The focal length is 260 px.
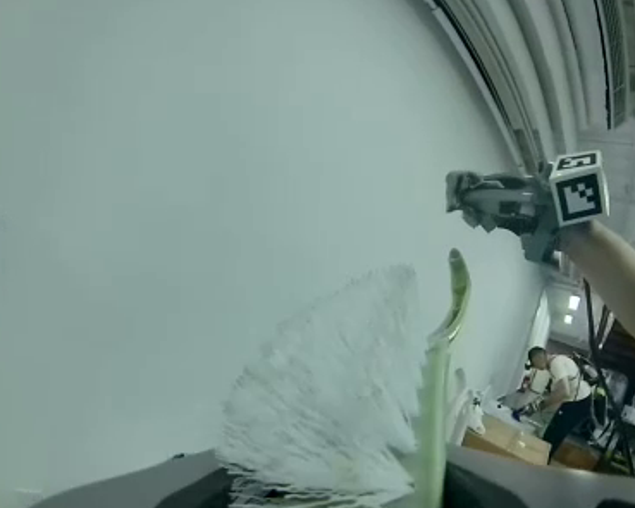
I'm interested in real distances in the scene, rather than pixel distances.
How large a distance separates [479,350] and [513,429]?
0.695 m

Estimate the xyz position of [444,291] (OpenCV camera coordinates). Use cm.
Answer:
(68.4, 18.5, 129.3)

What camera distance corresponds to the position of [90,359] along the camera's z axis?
445 millimetres

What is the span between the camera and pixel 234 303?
0.657 m

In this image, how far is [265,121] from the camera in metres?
0.670

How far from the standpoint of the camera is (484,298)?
1.657 m

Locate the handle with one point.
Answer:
[434, 391]

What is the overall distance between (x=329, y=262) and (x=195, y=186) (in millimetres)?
445

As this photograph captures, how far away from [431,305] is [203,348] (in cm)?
106.5

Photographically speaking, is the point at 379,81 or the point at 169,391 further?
the point at 379,81

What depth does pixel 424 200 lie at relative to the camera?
109.6 centimetres

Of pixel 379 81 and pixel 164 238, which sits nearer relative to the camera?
pixel 164 238

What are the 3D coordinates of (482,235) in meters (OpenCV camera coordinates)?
(1.042, -0.157, 1.500)

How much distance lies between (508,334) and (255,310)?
9.280 feet

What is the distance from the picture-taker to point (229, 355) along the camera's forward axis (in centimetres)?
65.0

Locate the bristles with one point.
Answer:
(317, 391)

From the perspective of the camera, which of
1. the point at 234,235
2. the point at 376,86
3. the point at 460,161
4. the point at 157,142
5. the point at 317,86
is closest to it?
the point at 157,142

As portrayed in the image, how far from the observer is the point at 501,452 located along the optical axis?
89.3 centimetres

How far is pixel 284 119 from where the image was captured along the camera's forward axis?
2.297 feet
